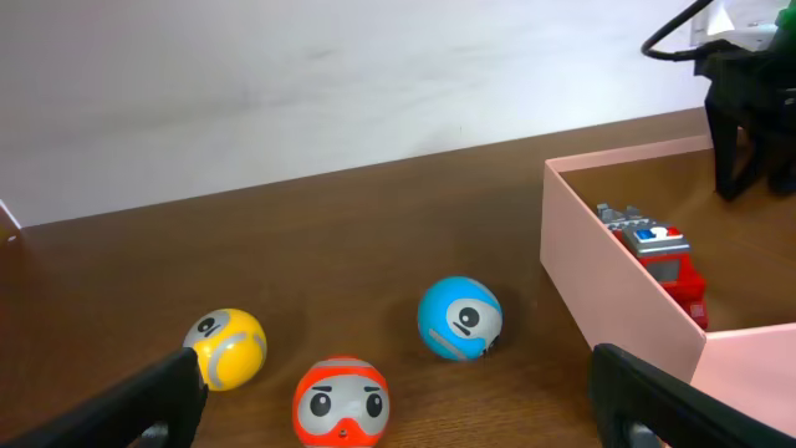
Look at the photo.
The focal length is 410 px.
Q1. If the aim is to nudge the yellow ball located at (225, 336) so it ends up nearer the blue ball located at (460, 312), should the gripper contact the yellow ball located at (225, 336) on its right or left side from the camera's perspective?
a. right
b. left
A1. b.

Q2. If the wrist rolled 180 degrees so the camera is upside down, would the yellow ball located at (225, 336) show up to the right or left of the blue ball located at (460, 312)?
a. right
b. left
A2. a.

